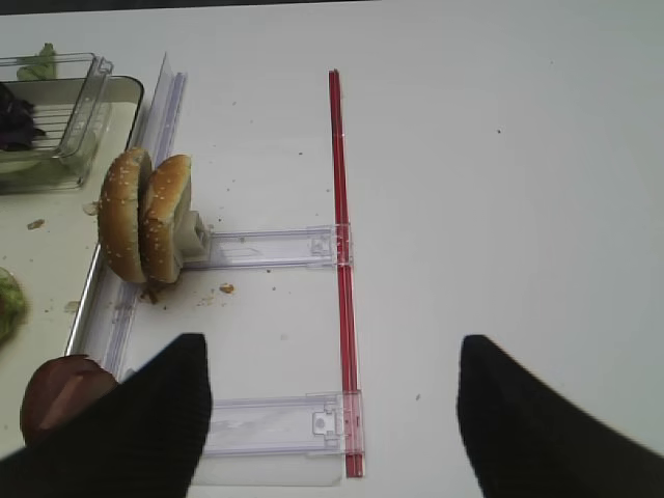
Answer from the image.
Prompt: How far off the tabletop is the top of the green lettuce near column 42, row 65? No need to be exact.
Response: 0.03 m

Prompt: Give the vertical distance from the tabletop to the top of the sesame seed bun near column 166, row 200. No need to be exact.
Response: 0.09 m

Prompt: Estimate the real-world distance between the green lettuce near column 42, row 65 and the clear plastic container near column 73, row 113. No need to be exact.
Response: 0.11 m

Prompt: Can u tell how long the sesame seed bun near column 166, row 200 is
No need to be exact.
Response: 0.09 m

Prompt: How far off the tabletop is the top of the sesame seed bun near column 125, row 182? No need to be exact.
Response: 0.10 m

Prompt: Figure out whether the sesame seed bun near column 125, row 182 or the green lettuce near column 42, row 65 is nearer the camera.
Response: the sesame seed bun

